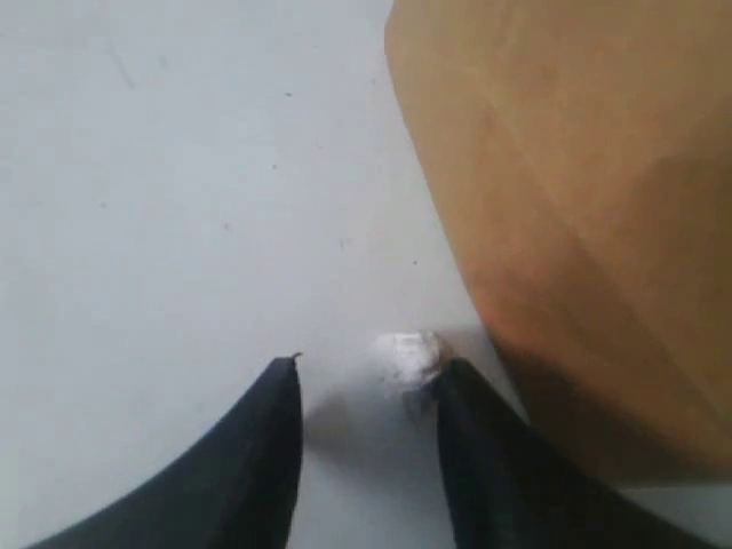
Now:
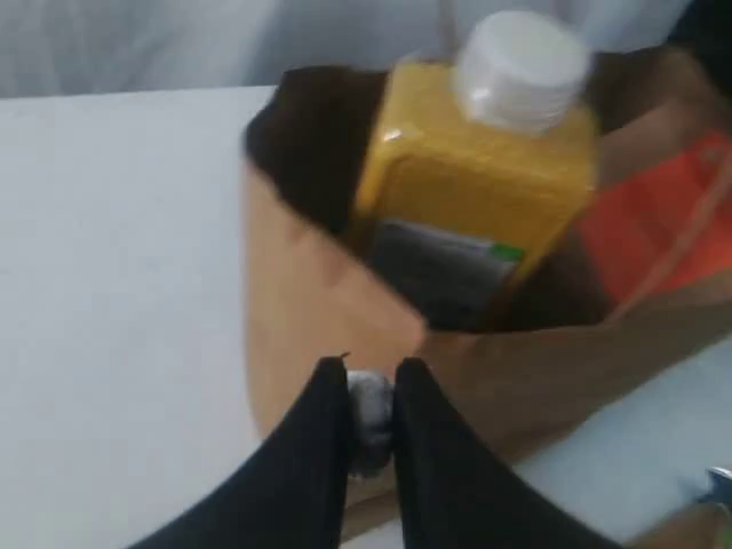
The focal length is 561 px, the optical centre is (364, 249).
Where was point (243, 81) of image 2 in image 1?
out of view
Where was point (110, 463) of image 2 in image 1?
[19, 221]
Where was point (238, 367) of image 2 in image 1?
[342, 41]
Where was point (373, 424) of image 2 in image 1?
moved
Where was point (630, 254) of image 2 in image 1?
out of view
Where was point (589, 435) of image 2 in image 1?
out of view
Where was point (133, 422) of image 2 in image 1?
[84, 132]
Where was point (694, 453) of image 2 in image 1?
out of view
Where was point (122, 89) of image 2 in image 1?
out of view
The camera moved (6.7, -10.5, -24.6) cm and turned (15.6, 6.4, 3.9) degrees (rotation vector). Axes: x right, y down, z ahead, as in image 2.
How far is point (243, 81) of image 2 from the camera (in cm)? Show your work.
In image 1: out of view, so can't triangulate
Depth ≈ 71.8 cm
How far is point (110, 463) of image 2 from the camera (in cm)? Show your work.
In image 1: (19, 221)
Lens distortion: small
With the camera's turn undone = (19, 221) rotated by (-15.6, -6.4, -3.9) degrees = (-83, 409)
Shift in x = -83 - 110 = -193 px
Pixels from centre = -83 - 364 = -447 px
Depth = (focal length × move right - pixels from centre × move ahead) / shift = (561 × 6.7 - (-447) × (-24.6)) / (-193) = (3758.7 - 10996.2) / (-193) = -7237.5 / (-193) = 37.5 cm
